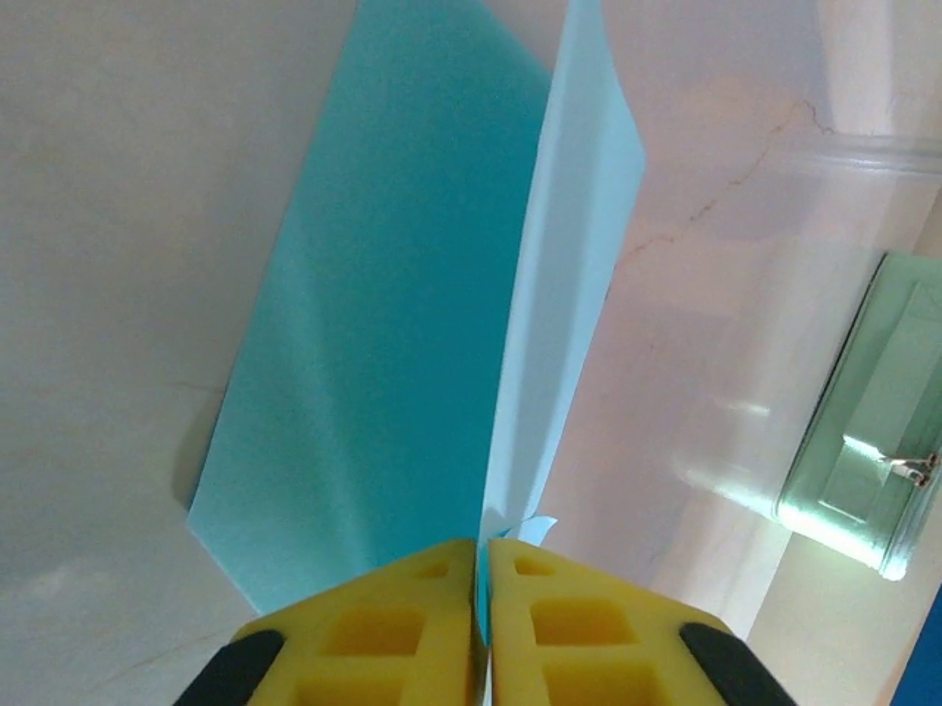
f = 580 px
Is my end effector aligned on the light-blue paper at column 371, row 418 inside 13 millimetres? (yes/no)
no
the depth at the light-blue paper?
approximately 115 millimetres
